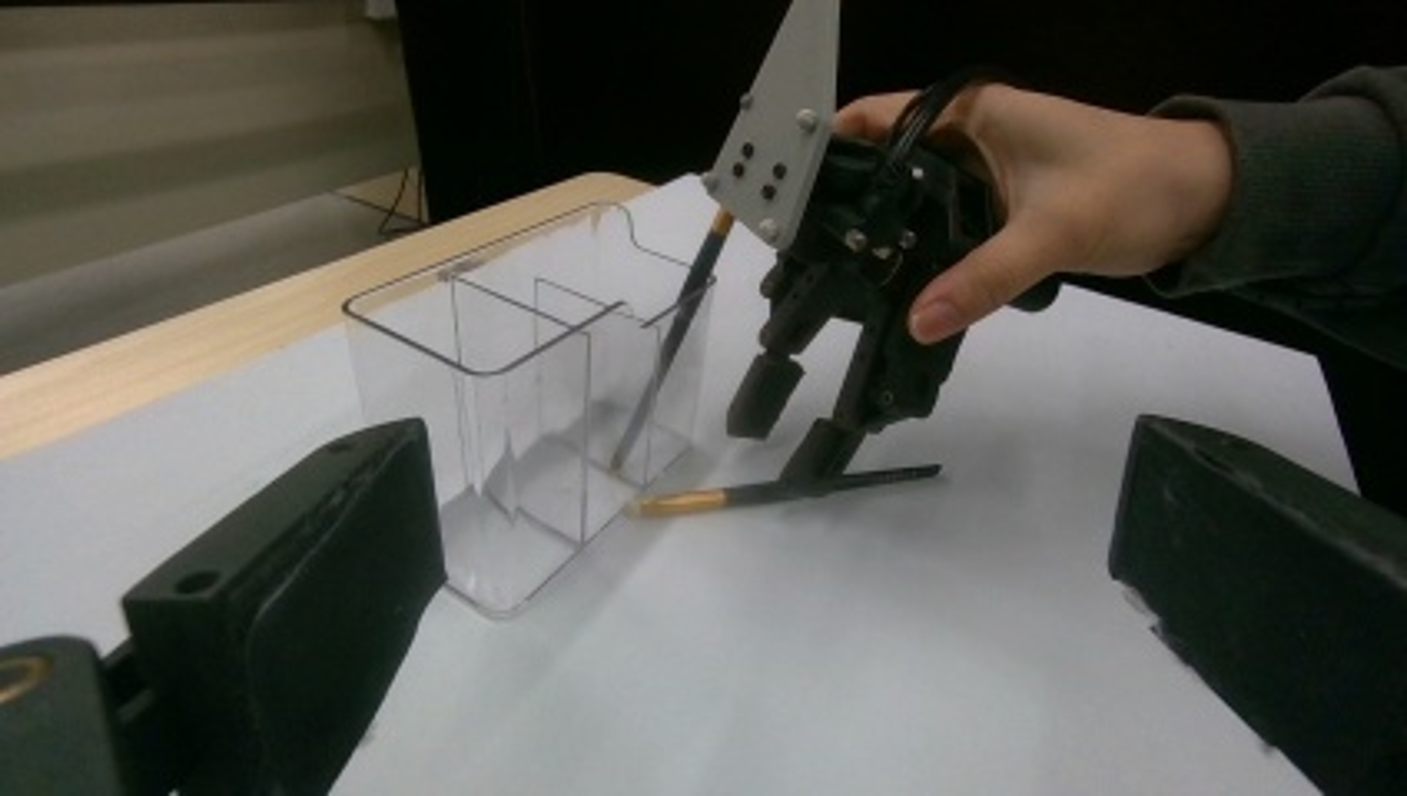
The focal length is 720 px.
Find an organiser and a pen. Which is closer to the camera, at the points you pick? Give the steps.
Organiser: at (509, 339), depth: about 25.0 cm
Pen: at (695, 502), depth: about 29.4 cm
Compare the depths: 25.0 < 29.4
Closer: organiser
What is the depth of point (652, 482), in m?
0.308
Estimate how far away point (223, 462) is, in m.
0.289
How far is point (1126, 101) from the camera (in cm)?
77.3
